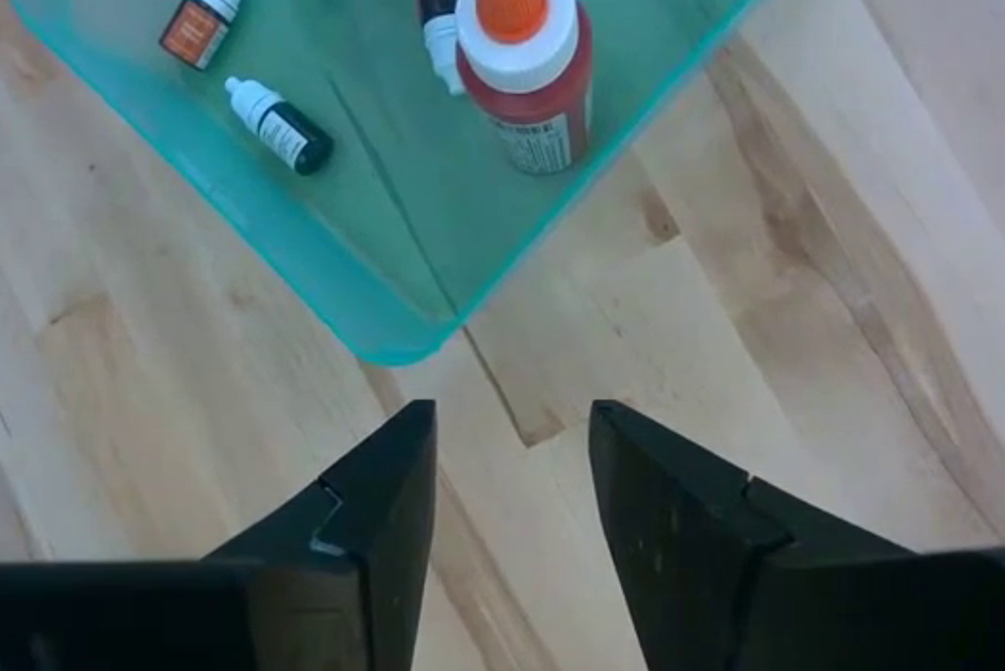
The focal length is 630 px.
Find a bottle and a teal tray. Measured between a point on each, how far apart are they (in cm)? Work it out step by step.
Bottle: at (289, 132), depth ≈ 23.3 cm
Teal tray: at (396, 234), depth ≈ 24.4 cm
Gap across the image ≈ 5.3 cm
Depth gap = 24.4 − 23.3 = 1.1 cm
Straight-line distance = √(gap across the image² + depth gap²) = √(5.3² + 1.1²) = 5.4 cm
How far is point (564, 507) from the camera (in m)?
0.24
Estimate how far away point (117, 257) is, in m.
0.27
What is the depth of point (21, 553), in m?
0.28
